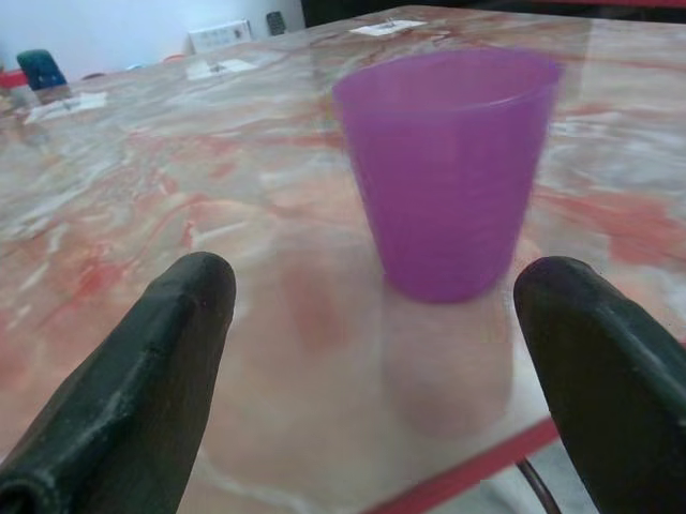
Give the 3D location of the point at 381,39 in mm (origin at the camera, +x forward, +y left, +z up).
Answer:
(659, -52, 324)

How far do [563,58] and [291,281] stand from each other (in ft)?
1.30

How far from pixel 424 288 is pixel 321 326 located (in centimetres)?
4.3

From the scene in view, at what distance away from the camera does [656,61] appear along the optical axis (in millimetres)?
382

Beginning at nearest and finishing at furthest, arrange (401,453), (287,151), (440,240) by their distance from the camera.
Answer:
(401,453)
(440,240)
(287,151)

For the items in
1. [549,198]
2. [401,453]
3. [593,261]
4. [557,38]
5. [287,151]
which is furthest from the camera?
[557,38]

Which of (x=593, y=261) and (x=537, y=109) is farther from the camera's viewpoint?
(x=593, y=261)

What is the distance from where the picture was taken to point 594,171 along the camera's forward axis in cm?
23.7

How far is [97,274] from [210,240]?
2.41 inches

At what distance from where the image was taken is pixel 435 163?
0.420 feet

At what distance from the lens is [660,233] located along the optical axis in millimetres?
186

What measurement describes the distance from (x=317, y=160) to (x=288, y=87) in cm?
22.7

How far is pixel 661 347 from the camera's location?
6.3 centimetres

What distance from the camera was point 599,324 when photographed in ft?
0.23

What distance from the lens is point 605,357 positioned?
0.224ft

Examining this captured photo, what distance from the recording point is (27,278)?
238mm

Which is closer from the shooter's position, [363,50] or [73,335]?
[73,335]

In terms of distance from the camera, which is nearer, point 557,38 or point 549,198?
point 549,198

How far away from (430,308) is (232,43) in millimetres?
1196

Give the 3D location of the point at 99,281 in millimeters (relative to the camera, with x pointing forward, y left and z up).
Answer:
(225, 128, -15)

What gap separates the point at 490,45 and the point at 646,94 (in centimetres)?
25.0

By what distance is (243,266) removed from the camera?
214 mm

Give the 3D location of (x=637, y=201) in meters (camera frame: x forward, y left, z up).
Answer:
(0.208, -0.139, 0.025)
